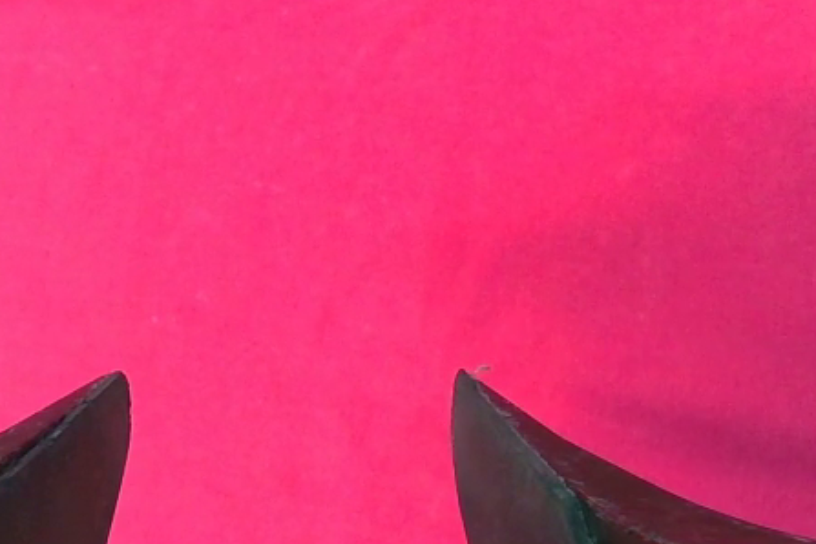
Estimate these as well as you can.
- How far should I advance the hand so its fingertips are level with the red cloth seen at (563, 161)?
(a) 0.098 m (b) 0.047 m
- (a) 0.098 m
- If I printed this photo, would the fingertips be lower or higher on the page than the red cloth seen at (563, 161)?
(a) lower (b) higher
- (a) lower
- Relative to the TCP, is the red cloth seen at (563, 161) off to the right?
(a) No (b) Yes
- (b) Yes
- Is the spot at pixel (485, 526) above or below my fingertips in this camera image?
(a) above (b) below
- (b) below
